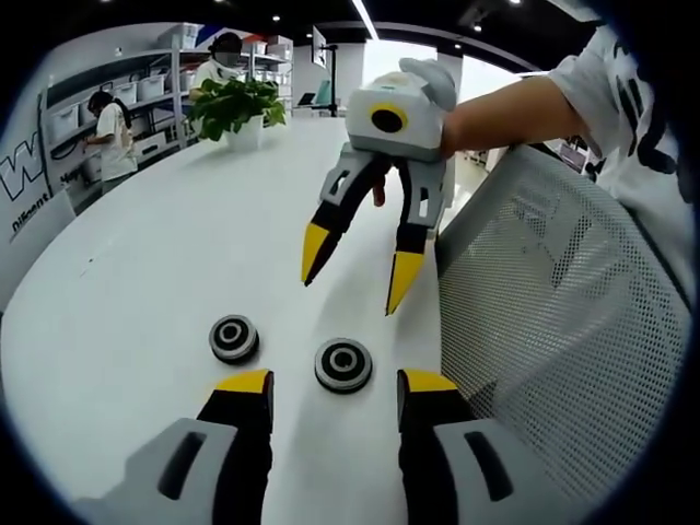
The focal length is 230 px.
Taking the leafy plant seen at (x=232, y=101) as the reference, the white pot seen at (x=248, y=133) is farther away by 13 cm.
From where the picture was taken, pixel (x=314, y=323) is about 20 cm away.
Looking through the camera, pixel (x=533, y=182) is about 19 cm away.
